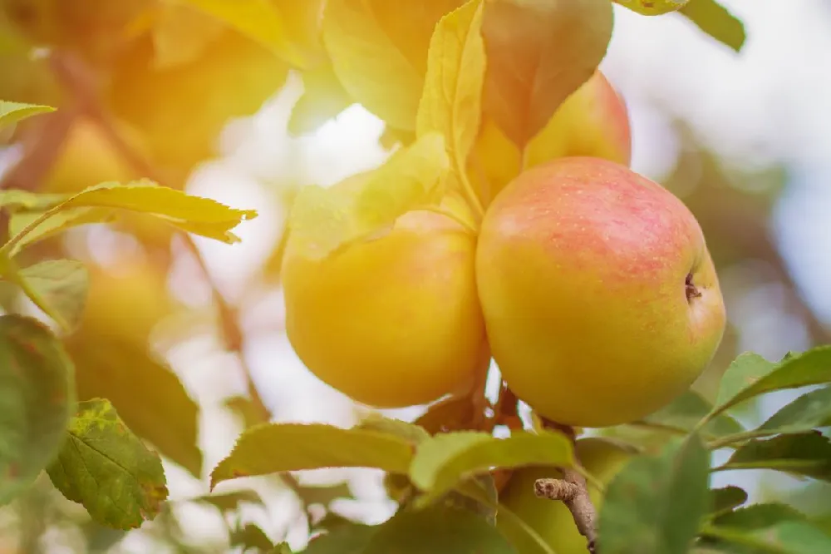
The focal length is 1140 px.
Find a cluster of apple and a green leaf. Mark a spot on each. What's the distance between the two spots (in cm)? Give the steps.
Cluster of apple: pixel (525, 284), depth ≈ 33.8 cm
Green leaf: pixel (311, 450), depth ≈ 29.9 cm
Gap in the image plane ≈ 7.4 cm
Depth gap = 33.8 - 29.9 = 3.9 cm
Straight-line distance = sqrt(gap in the image plane^2 + depth gap^2) = sqrt(7.4^2 + 3.9^2) = 8.4 cm
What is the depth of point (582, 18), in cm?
35.4
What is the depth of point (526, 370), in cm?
34.5
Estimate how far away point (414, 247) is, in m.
0.36
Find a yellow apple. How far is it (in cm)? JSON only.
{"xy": [596, 292], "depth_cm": 33.2}
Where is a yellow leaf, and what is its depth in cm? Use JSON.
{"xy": [367, 200], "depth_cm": 32.1}
